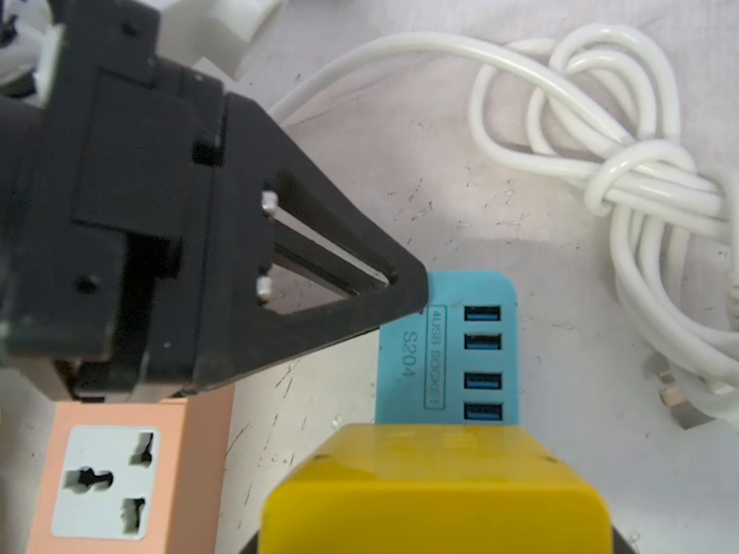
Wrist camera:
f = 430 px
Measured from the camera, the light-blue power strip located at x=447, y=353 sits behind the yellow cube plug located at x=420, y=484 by 2.9 inches.
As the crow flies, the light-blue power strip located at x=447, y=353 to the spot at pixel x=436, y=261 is 2.1 inches.
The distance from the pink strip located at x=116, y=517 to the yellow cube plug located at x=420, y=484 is 5.3 inches.
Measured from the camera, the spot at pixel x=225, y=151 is 4.4 inches away.
